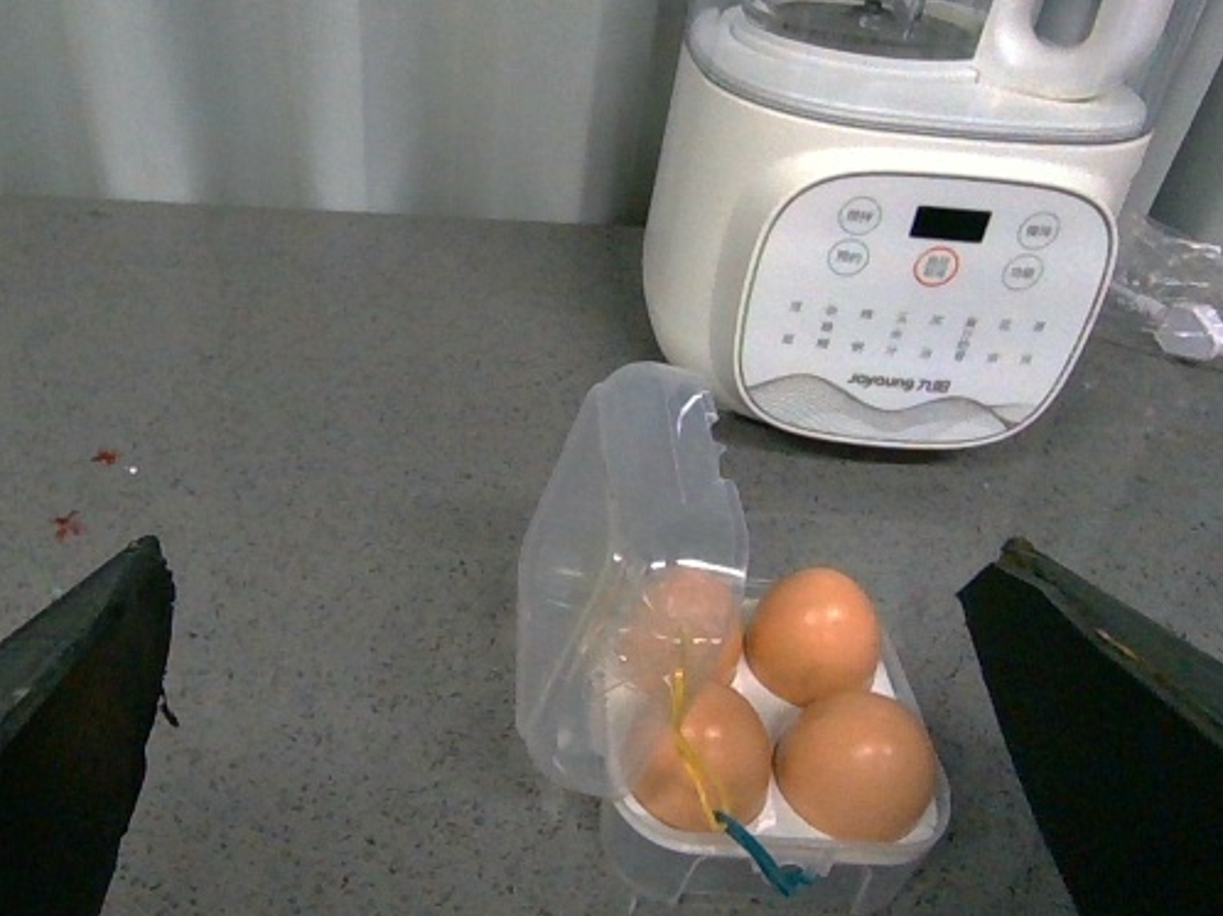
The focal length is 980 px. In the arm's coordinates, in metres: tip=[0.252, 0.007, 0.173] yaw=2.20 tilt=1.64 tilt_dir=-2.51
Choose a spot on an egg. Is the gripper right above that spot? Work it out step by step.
Egg: at (858, 760)
Where the gripper would land: below the picture
Offset right in the picture ≈ 0.101 m
Offset up in the picture ≈ 0.115 m
Picture right, in the arm's axes = (cos(yaw), sin(yaw)) = (cos(2.20), sin(2.20)) = (-0.589, 0.808)
Picture up, in the arm's axes = (-sin(yaw), cos(yaw)) = (-0.808, -0.589)
Move = offset right * picture right + offset up * picture up = 0.101 * (-0.589, 0.808) + 0.115 * (-0.808, -0.589) = (-0.152, 0.014) m
New position = tip + move = (0.252, 0.007) + (-0.152, 0.014) = (0.100, 0.021) m
Length of the move = sqrt((-0.152)^2 + 0.014^2) = 0.153 m
Lined up (within 0.02 m)? 0.153 >= 0.02, so no
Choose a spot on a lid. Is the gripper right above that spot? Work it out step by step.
Lid: at (639, 514)
Where the gripper would land: below the picture
Offset right in the picture ≈ 0.032 m
Offset up in the picture ≈ 0.121 m
Picture right, in the arm's axes = (cos(yaw), sin(yaw)) = (cos(2.20), sin(2.20)) = (-0.589, 0.808)
Picture up, in the arm's axes = (-sin(yaw), cos(yaw)) = (-0.808, -0.589)
Move = offset right * picture right + offset up * picture up = 0.032 * (-0.589, 0.808) + 0.121 * (-0.808, -0.589) = (-0.117, -0.045) m
New position = tip + move = (0.252, 0.007) + (-0.117, -0.045) = (0.135, -0.038) m
Length of the move = sqrt((-0.117)^2 + (-0.045)^2) = 0.125 m
Lined up (within 0.02 m)? 0.125 >= 0.02, so no
